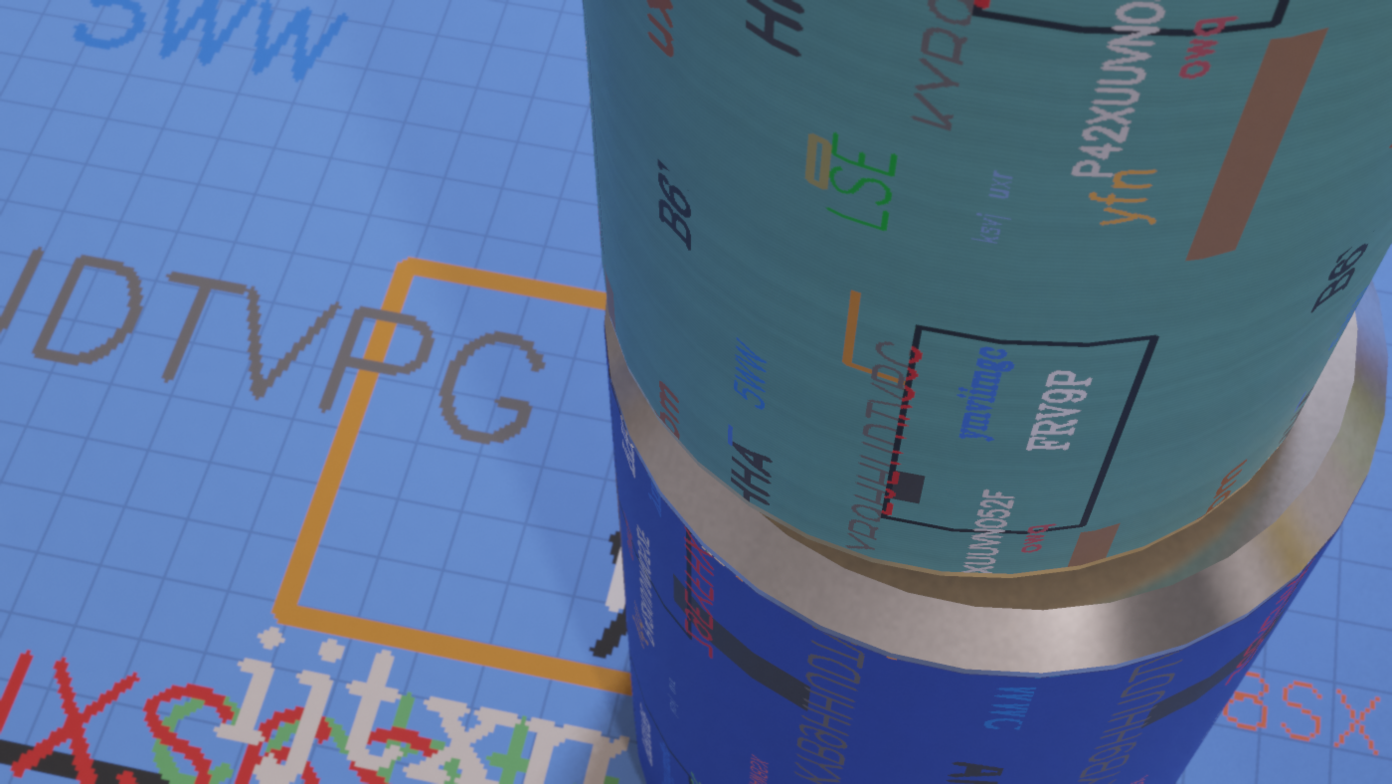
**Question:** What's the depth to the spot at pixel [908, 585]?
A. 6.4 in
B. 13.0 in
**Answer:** A

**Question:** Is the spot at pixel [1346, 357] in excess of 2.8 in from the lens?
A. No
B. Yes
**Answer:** B

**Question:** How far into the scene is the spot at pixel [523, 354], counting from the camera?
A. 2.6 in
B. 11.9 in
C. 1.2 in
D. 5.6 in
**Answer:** B

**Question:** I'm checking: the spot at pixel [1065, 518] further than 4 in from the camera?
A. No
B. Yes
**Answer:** B

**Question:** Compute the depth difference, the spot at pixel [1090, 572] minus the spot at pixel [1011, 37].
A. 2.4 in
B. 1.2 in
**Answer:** A

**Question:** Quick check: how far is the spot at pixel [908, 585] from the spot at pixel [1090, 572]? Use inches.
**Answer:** 0.6 in.

